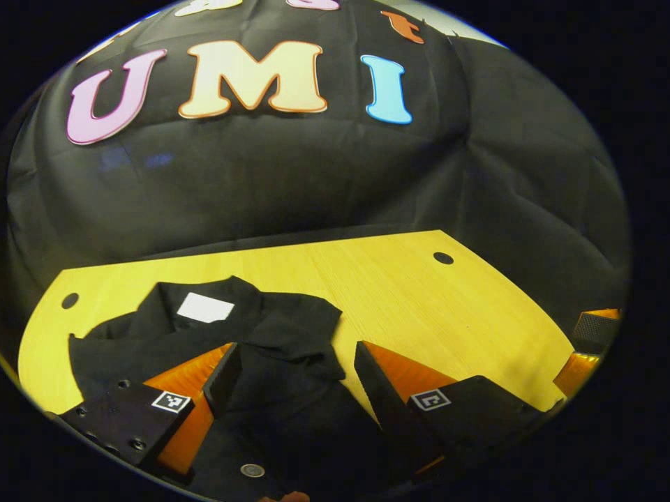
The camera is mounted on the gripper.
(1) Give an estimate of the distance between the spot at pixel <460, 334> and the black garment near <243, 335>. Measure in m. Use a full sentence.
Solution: The distance of the spot at pixel <460, 334> from the black garment near <243, 335> is about 0.294 m.
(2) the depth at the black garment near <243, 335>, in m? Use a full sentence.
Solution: The distance between the lens and the black garment near <243, 335> is 0.235 m.
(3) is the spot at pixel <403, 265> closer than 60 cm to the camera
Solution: Yes.
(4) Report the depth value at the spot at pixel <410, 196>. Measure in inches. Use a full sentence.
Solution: Measured from the camera, the spot at pixel <410, 196> is 25.4 in away.
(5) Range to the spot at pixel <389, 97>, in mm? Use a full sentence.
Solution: Relative to the camera, the spot at pixel <389, 97> sits at a depth of 460 mm.
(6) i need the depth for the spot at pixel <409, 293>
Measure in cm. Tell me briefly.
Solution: The depth of the spot at pixel <409, 293> is 33.5 cm.
